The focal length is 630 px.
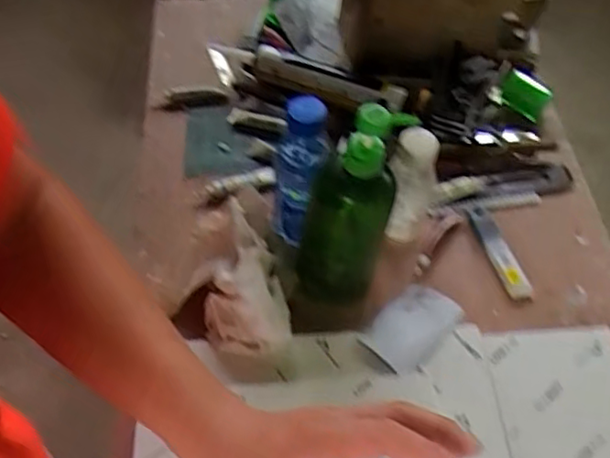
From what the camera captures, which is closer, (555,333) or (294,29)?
(555,333)

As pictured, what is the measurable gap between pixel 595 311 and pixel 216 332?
1.502 ft

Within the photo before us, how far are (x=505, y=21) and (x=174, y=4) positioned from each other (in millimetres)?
565

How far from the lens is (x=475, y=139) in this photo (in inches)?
34.81

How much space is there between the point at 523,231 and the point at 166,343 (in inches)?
21.01

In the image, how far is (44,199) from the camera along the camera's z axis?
0.45 m

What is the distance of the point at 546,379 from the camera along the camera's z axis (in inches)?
26.93

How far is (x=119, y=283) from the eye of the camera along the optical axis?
44.6 centimetres

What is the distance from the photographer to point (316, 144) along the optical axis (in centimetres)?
68.9

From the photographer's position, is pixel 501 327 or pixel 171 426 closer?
pixel 171 426

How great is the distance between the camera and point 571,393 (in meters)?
0.68

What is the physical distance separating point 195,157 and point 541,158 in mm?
485

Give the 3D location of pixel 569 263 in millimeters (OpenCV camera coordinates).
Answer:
(332, 43, 794)

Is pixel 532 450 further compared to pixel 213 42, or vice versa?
pixel 213 42

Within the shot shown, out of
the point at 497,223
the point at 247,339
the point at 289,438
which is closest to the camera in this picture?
the point at 289,438

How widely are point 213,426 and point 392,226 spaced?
432 millimetres

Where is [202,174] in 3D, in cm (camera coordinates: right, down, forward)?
(-14.0, -7.5, 86.9)

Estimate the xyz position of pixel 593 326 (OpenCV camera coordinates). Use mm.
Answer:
(330, 111, 722)

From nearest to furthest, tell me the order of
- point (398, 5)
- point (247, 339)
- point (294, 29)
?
point (247, 339) < point (398, 5) < point (294, 29)

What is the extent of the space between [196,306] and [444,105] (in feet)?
1.46

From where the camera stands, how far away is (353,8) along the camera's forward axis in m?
1.02

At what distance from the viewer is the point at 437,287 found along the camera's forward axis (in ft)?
2.48

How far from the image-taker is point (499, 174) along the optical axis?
0.87 metres
